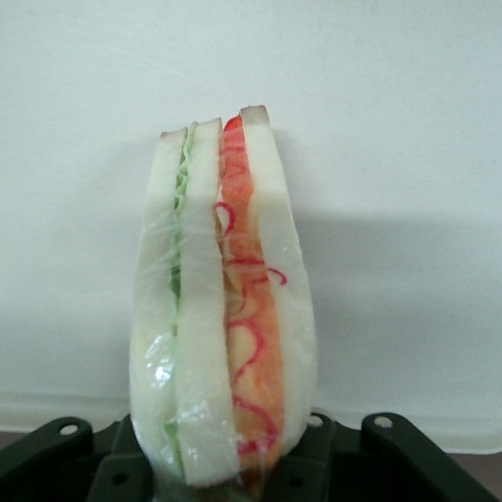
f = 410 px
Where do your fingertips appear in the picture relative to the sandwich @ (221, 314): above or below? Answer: below
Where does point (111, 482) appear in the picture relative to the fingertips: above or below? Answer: below
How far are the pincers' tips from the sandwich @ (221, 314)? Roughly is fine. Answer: 7 cm
